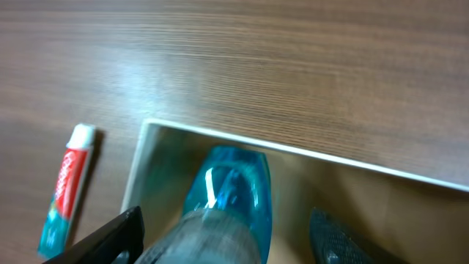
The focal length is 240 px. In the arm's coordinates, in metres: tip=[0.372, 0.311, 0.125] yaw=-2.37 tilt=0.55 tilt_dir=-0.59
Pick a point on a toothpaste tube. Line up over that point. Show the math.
Toothpaste tube: pixel (66, 197)
Going straight down, the gripper lands at: (250, 183)
Error right in the image ≈ -0.181 m
Error up in the image ≈ -0.017 m
Image right, in the arm's axes = (cos(yaw), sin(yaw)) = (cos(-2.37), sin(-2.37)) = (-0.717, -0.697)
Image up, in the arm's axes = (-sin(yaw), cos(yaw)) = (0.697, -0.717)
Move = error right × image right + error up × image up = -0.181 × (-0.717, -0.697) + (-0.017) × (0.697, -0.717) = (0.118, 0.138) m
Target = tip + move = (0.372, 0.311) + (0.118, 0.138) = (0.490, 0.449) m
Length of the move = √(0.118² + 0.138²) = 0.182 m
Lined up before moving (within 0.02 m)? 0.182 ≥ 0.02, so no
